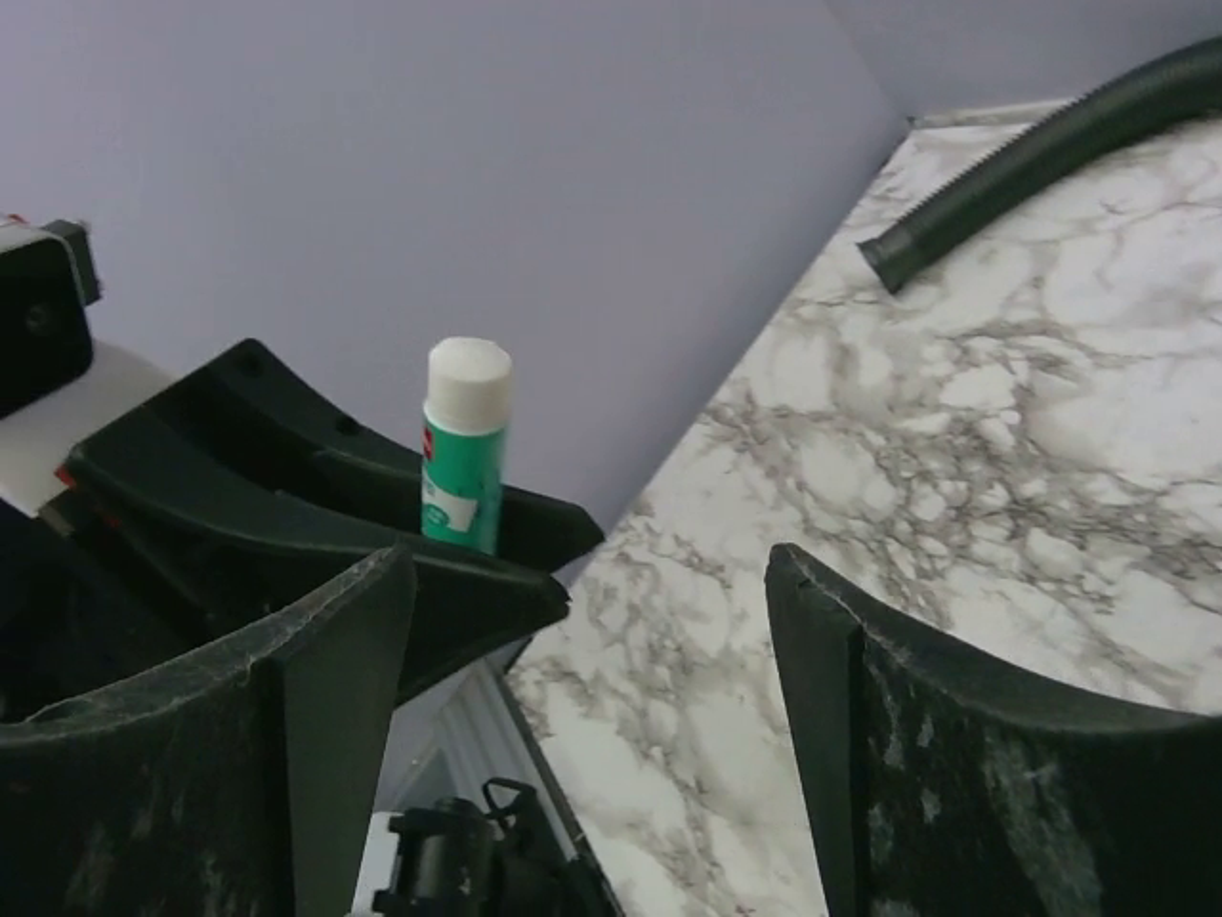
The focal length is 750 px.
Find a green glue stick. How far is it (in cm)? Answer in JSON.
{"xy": [468, 367], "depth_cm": 15.8}
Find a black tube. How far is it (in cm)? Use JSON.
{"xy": [1177, 86], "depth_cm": 51.3}
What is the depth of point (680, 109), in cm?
71.1
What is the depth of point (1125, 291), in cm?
49.9
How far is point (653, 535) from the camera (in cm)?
72.4
